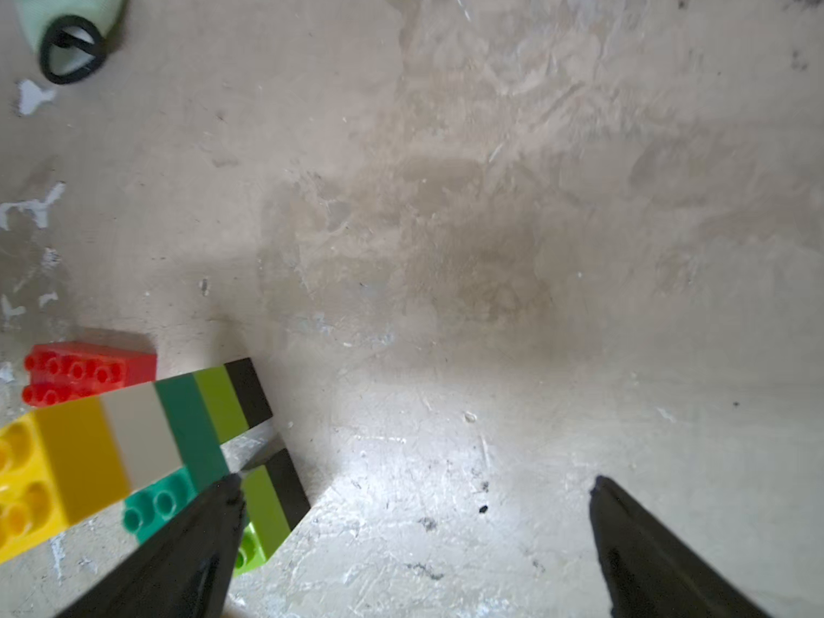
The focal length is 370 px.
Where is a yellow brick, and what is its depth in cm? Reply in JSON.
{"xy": [40, 474], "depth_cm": 9.8}
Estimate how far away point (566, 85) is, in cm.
16.4
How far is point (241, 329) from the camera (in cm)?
19.6
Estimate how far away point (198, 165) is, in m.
0.203
